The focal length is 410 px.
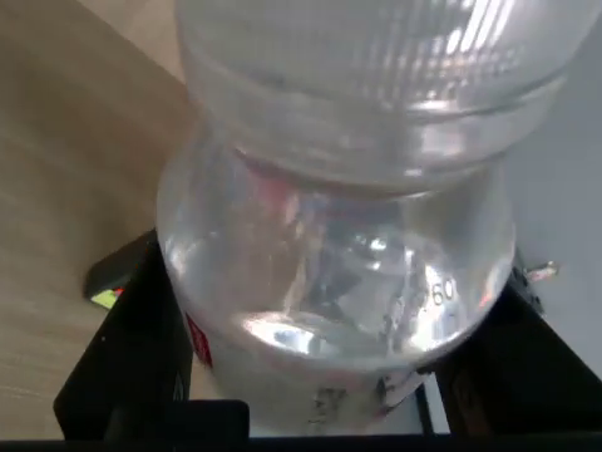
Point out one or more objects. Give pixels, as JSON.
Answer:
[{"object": "clear bottle", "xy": [341, 226]}]

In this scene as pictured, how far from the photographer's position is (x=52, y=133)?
0.360 m

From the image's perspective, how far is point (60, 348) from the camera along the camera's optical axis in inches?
11.90

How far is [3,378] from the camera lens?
264mm

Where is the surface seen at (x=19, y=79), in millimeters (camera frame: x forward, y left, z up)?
(352, 262, 136)

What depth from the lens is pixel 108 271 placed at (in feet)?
1.100

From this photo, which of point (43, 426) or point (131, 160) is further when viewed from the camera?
point (131, 160)

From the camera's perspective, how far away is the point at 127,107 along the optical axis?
17.84 inches

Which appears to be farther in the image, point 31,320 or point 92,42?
point 92,42

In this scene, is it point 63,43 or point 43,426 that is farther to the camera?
point 63,43

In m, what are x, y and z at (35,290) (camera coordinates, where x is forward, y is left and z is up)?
(0.301, 0.209, -0.051)

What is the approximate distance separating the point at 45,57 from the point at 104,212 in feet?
0.564

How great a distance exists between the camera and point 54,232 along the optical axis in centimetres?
32.9

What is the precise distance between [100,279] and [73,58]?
0.252 metres

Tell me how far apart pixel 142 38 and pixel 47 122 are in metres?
0.169

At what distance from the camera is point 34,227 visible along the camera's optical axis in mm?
317

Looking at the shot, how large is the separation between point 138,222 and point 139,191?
0.125 ft

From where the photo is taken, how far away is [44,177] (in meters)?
0.339
